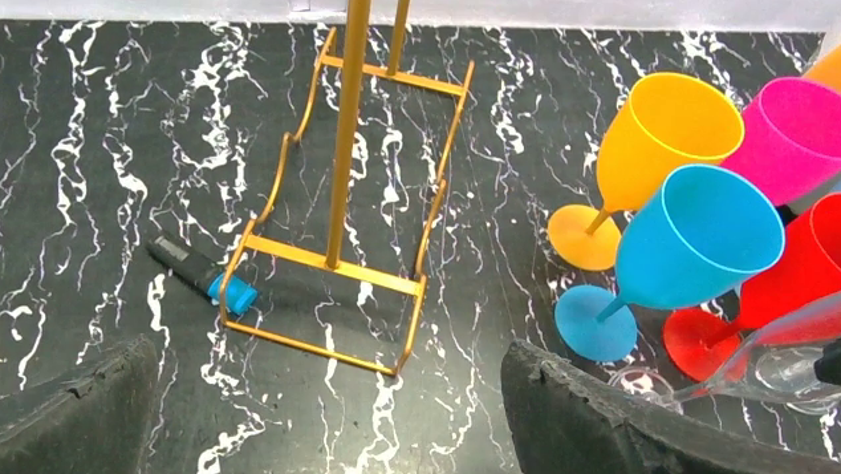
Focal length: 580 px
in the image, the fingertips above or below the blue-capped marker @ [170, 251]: below
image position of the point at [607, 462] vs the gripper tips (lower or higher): lower
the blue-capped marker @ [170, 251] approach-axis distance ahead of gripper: 0.251 m
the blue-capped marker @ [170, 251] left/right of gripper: left
